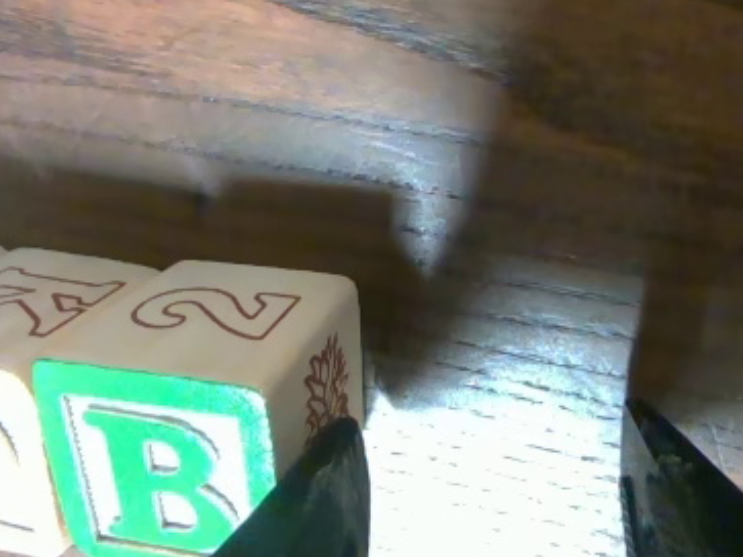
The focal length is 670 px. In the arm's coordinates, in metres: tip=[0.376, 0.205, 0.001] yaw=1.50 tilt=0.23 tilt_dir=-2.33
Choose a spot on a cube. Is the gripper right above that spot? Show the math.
Cube: at (195, 390)
Spot straight below the gripper: (482, 426)
Offset right in the image ≈ -0.028 m
Offset up in the image ≈ 0.021 m
Image right, in the arm's axes = (cos(yaw), sin(yaw)) = (cos(1.50), sin(1.50)) = (0.071, 0.997)
Image up, in the arm's axes = (-sin(yaw), cos(yaw)) = (-0.997, 0.071)
Move = offset right * image right + offset up * image up = -0.028 * (0.071, 0.997) + 0.021 * (-0.997, 0.071) = (-0.023, -0.026) m
New position = tip + move = (0.376, 0.205) + (-0.023, -0.026) = (0.353, 0.179) m
Length of the move = sqrt((-0.023)^2 + (-0.026)^2) = 0.035 m
Lined up (within 0.02 m)? 0.035 >= 0.02, so no
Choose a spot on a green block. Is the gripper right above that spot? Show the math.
Green block: at (158, 439)
Spot straight below the gripper: (482, 426)
Offset right in the image ≈ -0.033 m
Offset up in the image ≈ 0.014 m
Image right, in the arm's axes = (cos(yaw), sin(yaw)) = (cos(1.50), sin(1.50)) = (0.071, 0.997)
Image up, in the arm's axes = (-sin(yaw), cos(yaw)) = (-0.997, 0.071)
Move = offset right * image right + offset up * image up = -0.033 * (0.071, 0.997) + 0.014 * (-0.997, 0.071) = (-0.016, -0.032) m
New position = tip + move = (0.376, 0.205) + (-0.016, -0.032) = (0.360, 0.173) m
Length of the move = sqrt((-0.016)^2 + (-0.032)^2) = 0.036 m
Lined up (within 0.02 m)? 0.036 >= 0.02, so no
